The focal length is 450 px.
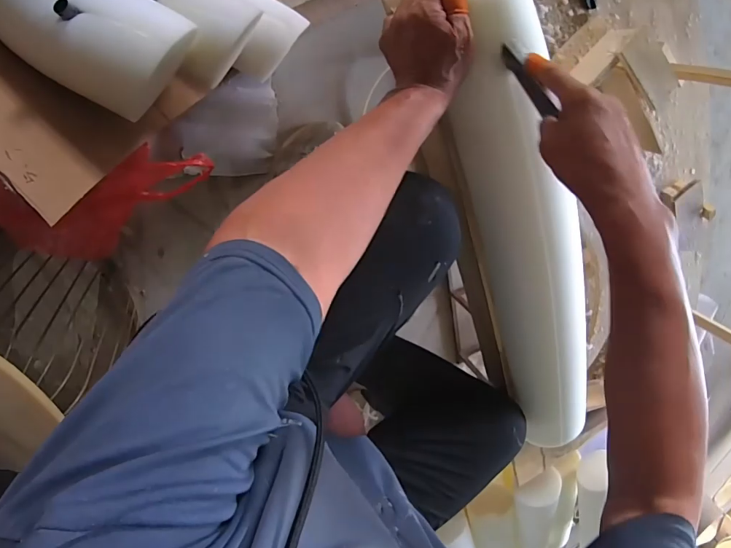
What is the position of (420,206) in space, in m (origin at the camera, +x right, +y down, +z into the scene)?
(0.048, -0.061, 0.393)

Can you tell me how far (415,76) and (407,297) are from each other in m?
0.202

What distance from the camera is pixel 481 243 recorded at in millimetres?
517

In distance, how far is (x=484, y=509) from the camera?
105.7 centimetres

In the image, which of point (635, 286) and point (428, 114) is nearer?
point (635, 286)

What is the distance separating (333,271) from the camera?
310 millimetres

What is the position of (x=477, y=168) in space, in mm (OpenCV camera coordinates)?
(118, -116, 462)

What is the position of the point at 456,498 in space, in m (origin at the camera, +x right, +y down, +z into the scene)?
(0.124, 0.309, 0.554)

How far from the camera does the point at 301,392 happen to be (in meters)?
0.385

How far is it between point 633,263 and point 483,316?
352mm

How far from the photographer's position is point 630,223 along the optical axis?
25.7 centimetres

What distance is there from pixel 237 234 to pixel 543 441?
2.066 ft

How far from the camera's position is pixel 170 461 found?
0.154 metres

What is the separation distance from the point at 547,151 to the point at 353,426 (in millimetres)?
456

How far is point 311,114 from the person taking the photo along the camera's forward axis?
0.788m

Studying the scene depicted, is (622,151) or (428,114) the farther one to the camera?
(428,114)

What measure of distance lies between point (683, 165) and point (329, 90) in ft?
2.223

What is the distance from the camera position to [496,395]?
0.631 meters

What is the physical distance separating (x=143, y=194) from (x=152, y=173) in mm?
49

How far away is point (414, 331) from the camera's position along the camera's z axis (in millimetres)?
1048
